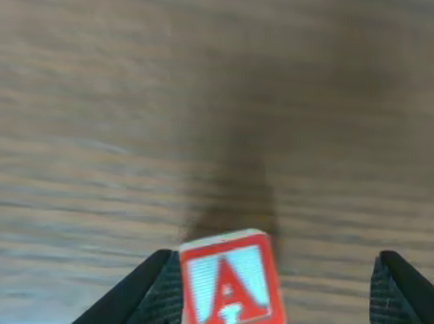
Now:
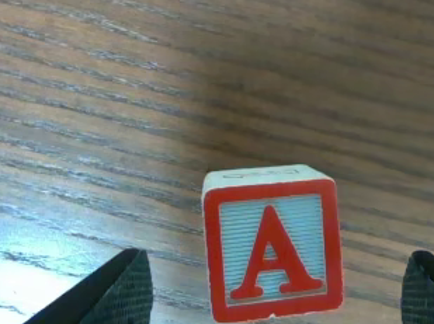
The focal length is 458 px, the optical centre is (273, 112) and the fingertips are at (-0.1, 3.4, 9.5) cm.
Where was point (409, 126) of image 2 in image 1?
[328, 188]
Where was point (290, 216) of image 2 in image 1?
[239, 263]
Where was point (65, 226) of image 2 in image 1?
[76, 301]
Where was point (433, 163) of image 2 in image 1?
[350, 213]
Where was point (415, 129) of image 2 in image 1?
[333, 190]
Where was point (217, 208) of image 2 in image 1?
[188, 264]
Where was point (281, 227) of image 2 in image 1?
[233, 271]
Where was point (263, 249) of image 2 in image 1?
[222, 289]
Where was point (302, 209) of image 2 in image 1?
[247, 257]
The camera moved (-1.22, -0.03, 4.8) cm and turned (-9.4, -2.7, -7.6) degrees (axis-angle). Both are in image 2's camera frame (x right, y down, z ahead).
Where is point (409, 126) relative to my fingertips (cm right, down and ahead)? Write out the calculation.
Same point in image 1: (328, 188)
Lens distortion: small
Corrected for the turn = (328, 188) rotated by (9.4, 2.7, 7.6) degrees = (344, 121)
Disparity in x = 344 − 409 = -65 px
Pixels from centre = 344 − 273 = 71 px
Depth = (focal length × move right − pixels from centre × move ahead) / disparity = (458 × (-1.22) − 71 × 4.8) / (-65) = (-558.76 − 340.8) / (-65) = -899.56 / (-65) = 13.8 cm
Right of the camera = (x − centre x) × depth / focal length = (409 − 273) × 13.8 / 458 = 4.1 cm
Down from the camera = (y − centre y) × depth / focal length = (126 − 112) × 13.8 / 458 = 0.4 cm
Offset = (right, down, depth) − fingertips = (4.1, 0.4, 13.8) − (-0.1, 3.4, 9.5) = (4.2, -3.0, 4.3) cm
Would closing now pinch that exact spot? no
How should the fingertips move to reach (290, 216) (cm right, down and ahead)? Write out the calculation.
Same point in image 1: (239, 263)
Lens distortion: small
Corrected for the turn = (239, 263) rotated by (9.4, 2.7, 7.6) degrees = (248, 179)
Disparity in x = 248 − 290 = -42 px
Pixels from centre = 248 − 273 = -25 px
Depth = (focal length × move right − pixels from centre × move ahead) / disparity = (458 × (-1.22) − (-25) × 4.8) / (-42) = (-558.76 − (-120)) / (-42) = -438.76 / (-42) = 10.4 cm
Right of the camera = (x − centre x) × depth / focal length = (290 − 273) × 10.4 / 458 = 0.4 cm
Down from the camera = (y − centre y) × depth / focal length = (216 − 112) × 10.4 / 458 = 2.4 cm
Offset = (right, down, depth) − fingertips = (0.4, 2.4, 10.4) − (-0.1, 3.4, 9.5) = (0.5, -1.0, 0.9) cm
Would closing now pinch that exact spot? maybe
